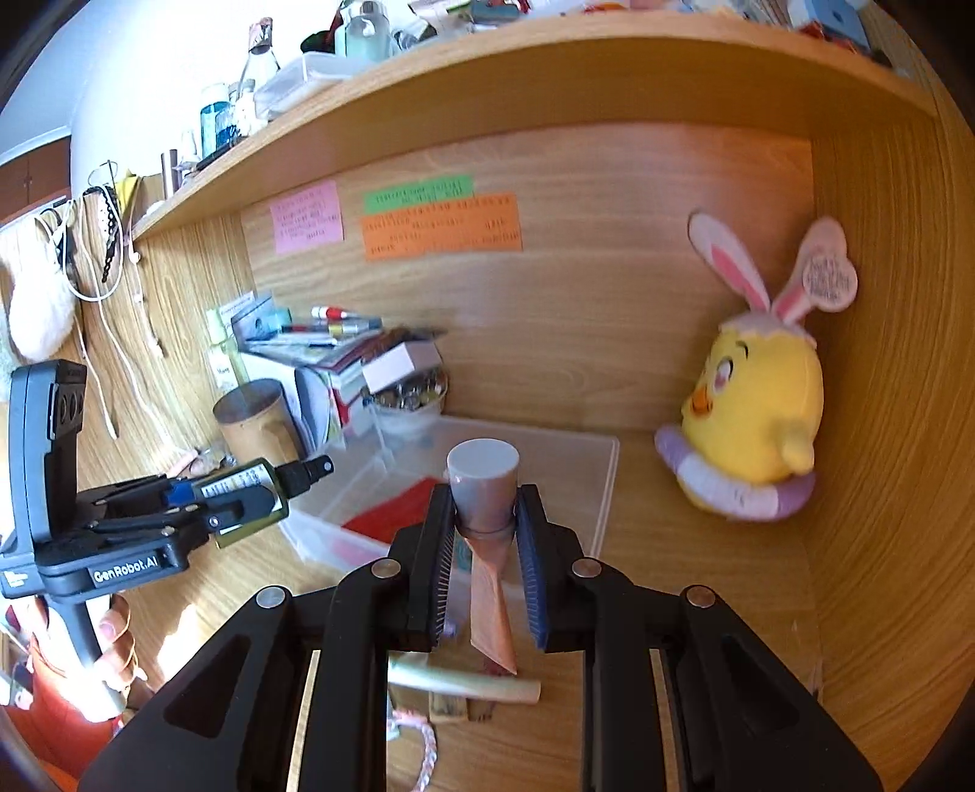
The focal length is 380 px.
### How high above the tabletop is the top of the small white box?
11.5 cm.

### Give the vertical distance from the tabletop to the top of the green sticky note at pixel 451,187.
29.7 cm.

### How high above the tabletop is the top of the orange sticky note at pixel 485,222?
26.4 cm.

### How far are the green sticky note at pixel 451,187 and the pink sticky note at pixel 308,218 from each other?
22.9 cm.

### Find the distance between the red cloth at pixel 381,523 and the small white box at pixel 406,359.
18.9 cm.

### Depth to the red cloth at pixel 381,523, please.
31.3 cm.

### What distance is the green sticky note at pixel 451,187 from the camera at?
36.7 cm.

